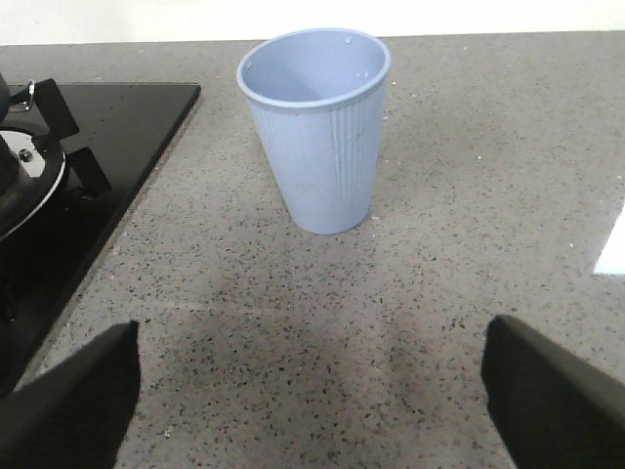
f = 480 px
Does the light-blue cup fit in 2 inches of space side to side? Reply YES or NO.
NO
The light-blue cup — depth, in inches?
12.0
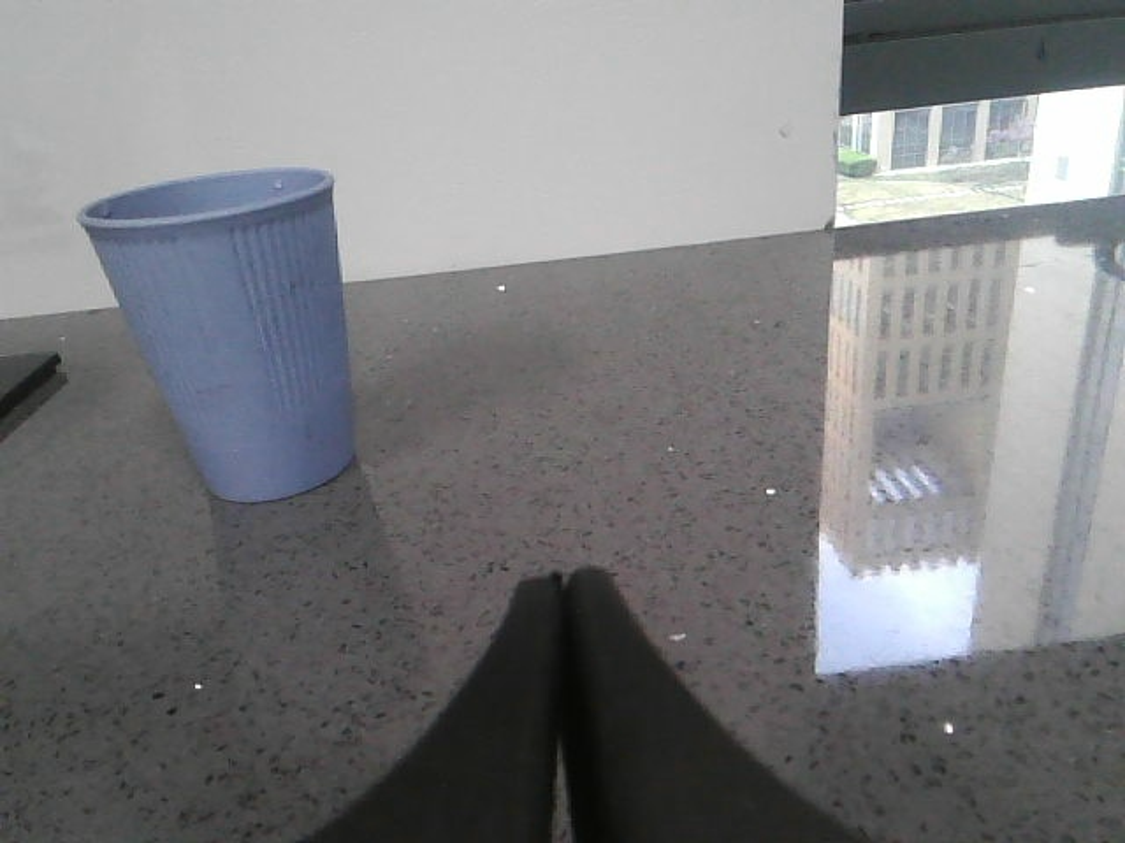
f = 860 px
The light-blue cup — depth, in inches?
10.7
